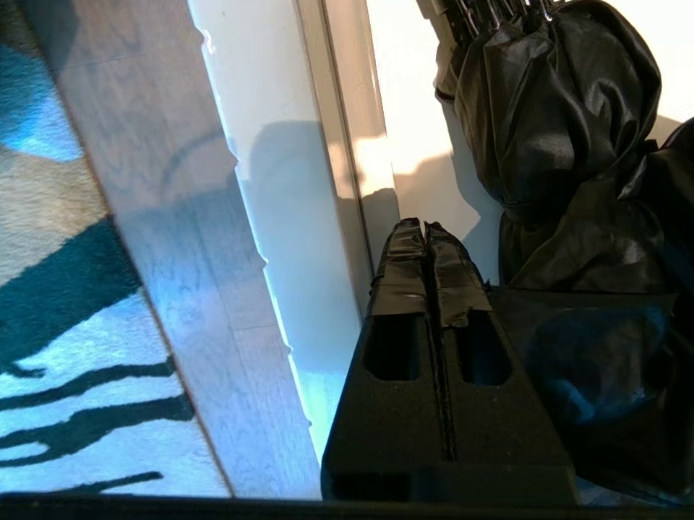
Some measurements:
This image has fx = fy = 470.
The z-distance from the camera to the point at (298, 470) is 26.7 in.
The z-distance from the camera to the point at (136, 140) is 19.8 in.
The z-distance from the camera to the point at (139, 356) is 23.6 in.
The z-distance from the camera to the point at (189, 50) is 18.4 in.
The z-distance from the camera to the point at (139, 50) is 18.5 in.
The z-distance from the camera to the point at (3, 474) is 26.7 in.
